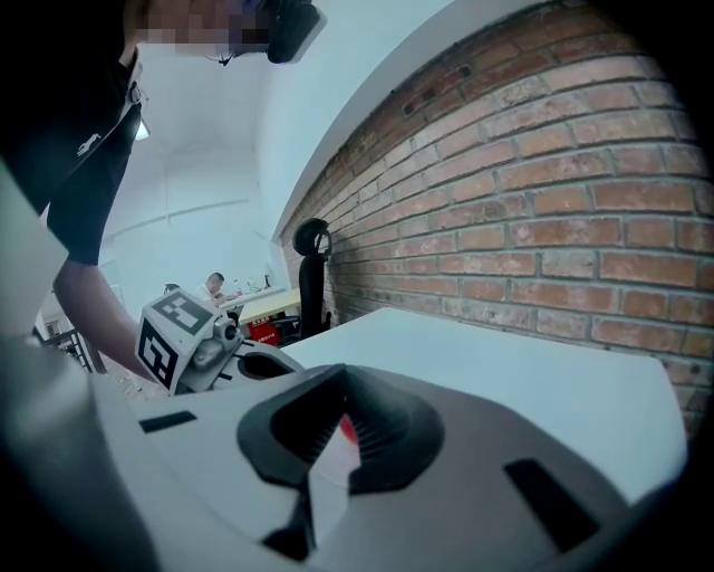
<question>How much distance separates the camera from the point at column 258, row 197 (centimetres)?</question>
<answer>Looks like 206.8 cm.</answer>
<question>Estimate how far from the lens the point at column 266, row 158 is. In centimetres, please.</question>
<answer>Estimated at 134.7 cm.</answer>
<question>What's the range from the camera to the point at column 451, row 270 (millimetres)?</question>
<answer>I'd estimate 403 mm.</answer>
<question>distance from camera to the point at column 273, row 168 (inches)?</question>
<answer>Roughly 45.0 in.</answer>
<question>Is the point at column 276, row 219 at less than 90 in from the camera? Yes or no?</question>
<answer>yes</answer>
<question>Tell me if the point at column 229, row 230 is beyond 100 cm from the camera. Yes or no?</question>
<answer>yes</answer>
